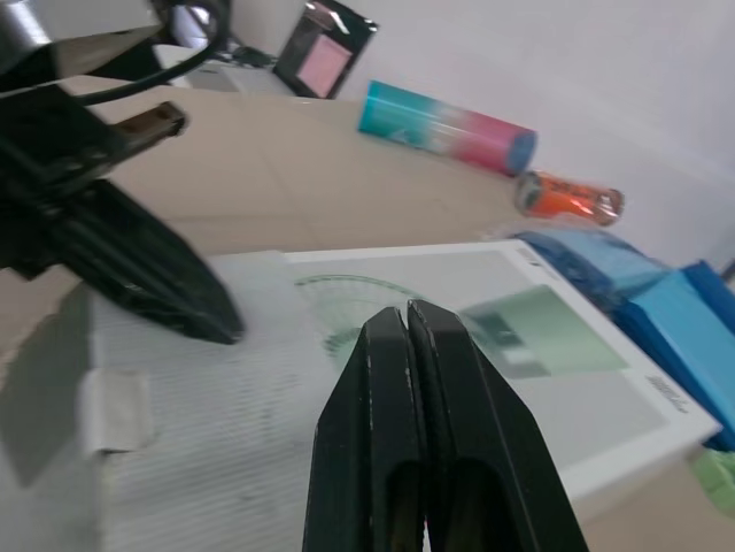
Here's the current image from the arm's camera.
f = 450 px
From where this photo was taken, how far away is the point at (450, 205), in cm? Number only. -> 47.9
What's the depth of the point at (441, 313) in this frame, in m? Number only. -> 0.086
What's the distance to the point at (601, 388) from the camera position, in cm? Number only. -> 19.7
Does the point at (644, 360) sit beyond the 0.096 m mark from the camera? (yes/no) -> yes
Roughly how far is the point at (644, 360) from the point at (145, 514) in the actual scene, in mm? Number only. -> 223
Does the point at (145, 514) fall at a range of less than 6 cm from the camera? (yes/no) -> no
